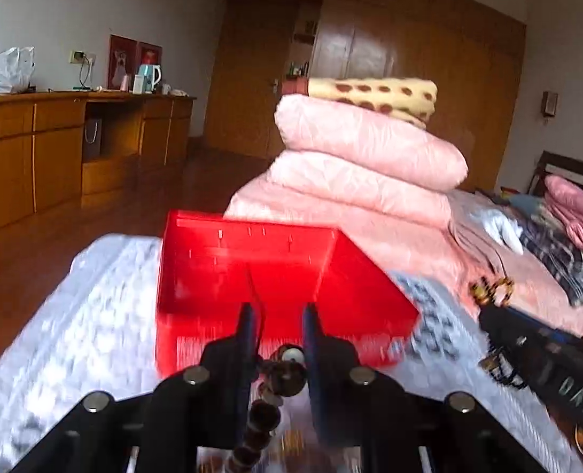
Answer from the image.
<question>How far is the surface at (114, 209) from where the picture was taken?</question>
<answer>68.9 inches</answer>
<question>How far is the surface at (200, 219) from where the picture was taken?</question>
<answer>17.0 inches</answer>
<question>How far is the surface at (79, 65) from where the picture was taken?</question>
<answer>67.9 inches</answer>
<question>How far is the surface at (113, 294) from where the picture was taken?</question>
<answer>13.0 inches</answer>
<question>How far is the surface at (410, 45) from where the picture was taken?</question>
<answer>114.9 inches</answer>
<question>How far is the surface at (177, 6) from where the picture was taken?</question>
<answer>102.1 inches</answer>
